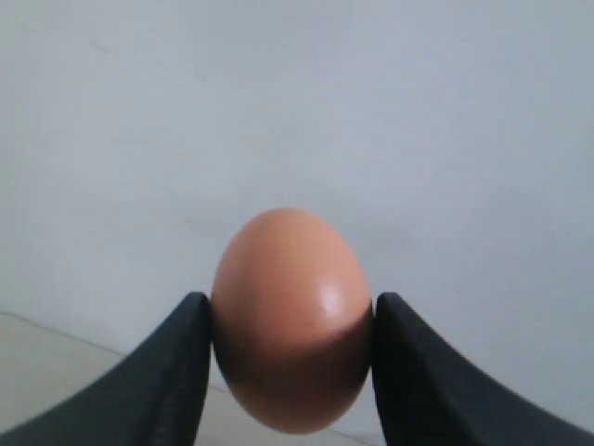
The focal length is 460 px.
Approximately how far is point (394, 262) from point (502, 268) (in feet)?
0.233

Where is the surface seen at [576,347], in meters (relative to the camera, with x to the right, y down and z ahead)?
(0.186, 0.095, 0.306)

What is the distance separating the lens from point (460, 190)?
1.002 feet

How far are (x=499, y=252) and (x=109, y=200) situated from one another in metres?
0.334

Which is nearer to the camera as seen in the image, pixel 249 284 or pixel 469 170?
pixel 249 284

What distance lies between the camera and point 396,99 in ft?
1.009

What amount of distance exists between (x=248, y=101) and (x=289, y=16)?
0.220 ft

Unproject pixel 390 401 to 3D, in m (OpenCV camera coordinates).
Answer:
(0.021, 0.044, 0.102)

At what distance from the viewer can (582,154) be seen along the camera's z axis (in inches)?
10.74

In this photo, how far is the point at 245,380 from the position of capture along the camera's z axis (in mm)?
105

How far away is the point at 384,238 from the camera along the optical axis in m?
0.333

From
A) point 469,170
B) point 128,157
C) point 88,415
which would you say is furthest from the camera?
point 128,157

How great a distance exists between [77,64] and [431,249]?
1.092 feet

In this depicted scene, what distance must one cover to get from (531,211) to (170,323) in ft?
0.865

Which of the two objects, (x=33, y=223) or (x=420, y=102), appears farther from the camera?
(x=33, y=223)

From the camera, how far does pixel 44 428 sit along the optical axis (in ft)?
0.207

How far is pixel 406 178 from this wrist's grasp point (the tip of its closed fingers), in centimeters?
21.7

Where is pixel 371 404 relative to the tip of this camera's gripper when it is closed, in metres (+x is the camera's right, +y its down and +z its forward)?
(0.061, 0.128, 0.248)

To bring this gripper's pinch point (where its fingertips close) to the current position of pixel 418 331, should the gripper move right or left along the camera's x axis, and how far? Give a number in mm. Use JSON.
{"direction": "right", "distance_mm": 26}

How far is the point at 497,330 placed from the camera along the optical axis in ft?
1.060

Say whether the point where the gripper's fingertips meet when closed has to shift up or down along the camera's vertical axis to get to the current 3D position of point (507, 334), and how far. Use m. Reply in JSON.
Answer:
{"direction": "down", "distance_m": 0.059}

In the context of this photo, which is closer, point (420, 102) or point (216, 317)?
point (216, 317)

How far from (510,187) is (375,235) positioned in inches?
3.74

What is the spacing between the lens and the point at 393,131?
31.3cm

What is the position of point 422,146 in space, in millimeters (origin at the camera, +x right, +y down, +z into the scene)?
(85, -39, 308)

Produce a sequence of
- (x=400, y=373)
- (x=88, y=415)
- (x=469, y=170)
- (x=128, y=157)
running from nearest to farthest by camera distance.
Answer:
(x=88, y=415) → (x=400, y=373) → (x=469, y=170) → (x=128, y=157)

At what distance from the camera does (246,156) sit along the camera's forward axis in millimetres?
358
